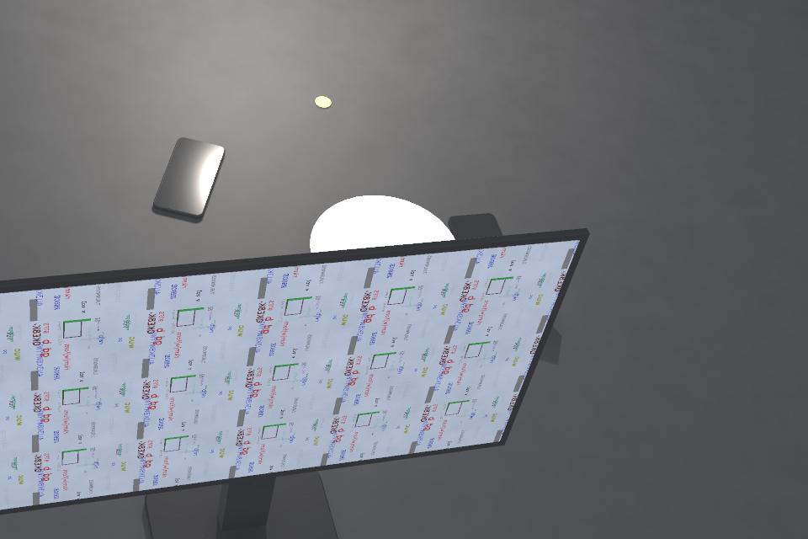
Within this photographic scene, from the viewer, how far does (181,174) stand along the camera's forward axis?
2.113m

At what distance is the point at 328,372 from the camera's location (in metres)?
1.526

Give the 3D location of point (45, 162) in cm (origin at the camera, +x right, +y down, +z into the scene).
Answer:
(-51.7, -15.5, 209.2)

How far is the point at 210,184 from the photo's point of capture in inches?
83.11

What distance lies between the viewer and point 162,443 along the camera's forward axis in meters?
1.541

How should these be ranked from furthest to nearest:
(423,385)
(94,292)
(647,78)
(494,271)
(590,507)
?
(647,78), (590,507), (423,385), (494,271), (94,292)

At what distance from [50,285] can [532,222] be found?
1026 mm

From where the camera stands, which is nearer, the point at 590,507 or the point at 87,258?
the point at 590,507

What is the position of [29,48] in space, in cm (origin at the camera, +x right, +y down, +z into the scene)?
(-57.9, -34.1, 224.4)

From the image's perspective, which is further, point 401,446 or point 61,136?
point 61,136

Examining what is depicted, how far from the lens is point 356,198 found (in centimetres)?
213.1

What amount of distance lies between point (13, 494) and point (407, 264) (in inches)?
19.55

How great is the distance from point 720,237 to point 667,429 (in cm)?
40.1

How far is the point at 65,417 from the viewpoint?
145.9 centimetres

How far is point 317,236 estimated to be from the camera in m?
2.070

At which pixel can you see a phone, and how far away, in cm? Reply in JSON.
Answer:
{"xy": [189, 178], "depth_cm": 211.1}

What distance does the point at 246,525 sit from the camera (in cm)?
173.8

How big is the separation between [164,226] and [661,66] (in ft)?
3.103
